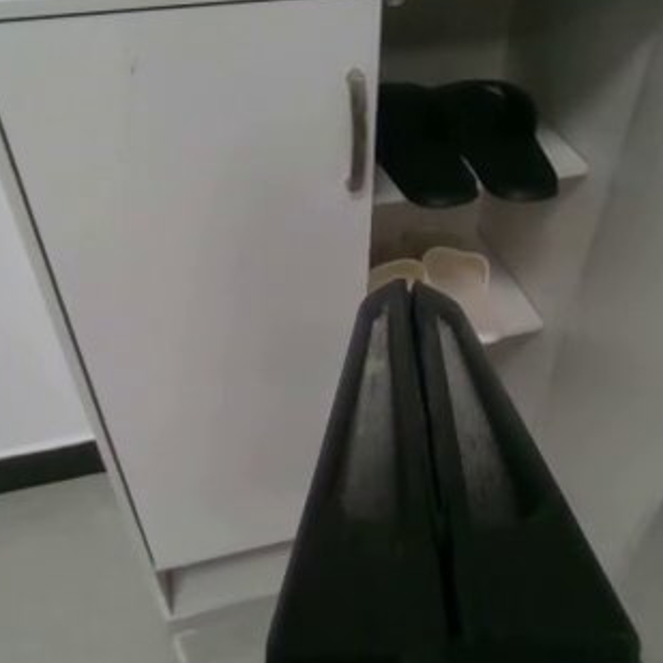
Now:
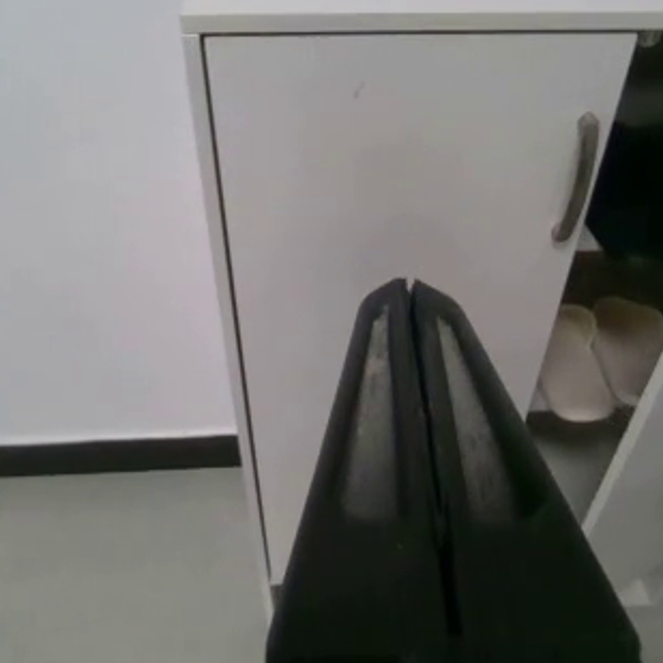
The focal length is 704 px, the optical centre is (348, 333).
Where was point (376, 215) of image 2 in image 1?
[177, 185]
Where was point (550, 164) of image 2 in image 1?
[329, 120]
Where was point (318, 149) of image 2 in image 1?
[106, 126]
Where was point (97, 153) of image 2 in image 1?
out of view
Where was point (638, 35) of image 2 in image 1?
out of view
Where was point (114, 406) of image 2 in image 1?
out of view
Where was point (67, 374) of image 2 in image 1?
out of view
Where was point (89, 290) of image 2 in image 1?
out of view
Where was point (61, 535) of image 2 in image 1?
out of view
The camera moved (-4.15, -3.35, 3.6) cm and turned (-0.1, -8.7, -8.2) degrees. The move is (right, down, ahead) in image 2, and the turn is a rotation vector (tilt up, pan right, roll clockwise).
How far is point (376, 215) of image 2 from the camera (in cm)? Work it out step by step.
Match in image 1: (177, 185)
Lens distortion: small
Without the rotation = (177, 185) rotated by (0.1, 8.7, 8.2) degrees = (309, 172)
Disparity in x = 309 - 376 = -67 px
Pixels from centre = 309 - 348 = -39 px
Depth = (focal length · move right - pixels from centre · move ahead) / disparity = (704 · (-4.15) - (-39) · 3.6) / (-67) = (-2921.6 - (-140.4)) / (-67) = -2781.2 / (-67) = 41.5 cm
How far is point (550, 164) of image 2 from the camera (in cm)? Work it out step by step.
Match in image 1: (329, 120)
Lens distortion: small
Without the rotation = (329, 120) rotated by (0.1, 8.7, 8.2) degrees = (467, 124)
Disparity in x = 467 - 550 = -83 px
Pixels from centre = 467 - 348 = 119 px
Depth = (focal length · move right - pixels from centre · move ahead) / disparity = (704 · (-4.15) - 119 · 3.6) / (-83) = (-2921.6 - 428.4) / (-83) = -3350 / (-83) = 40.4 cm
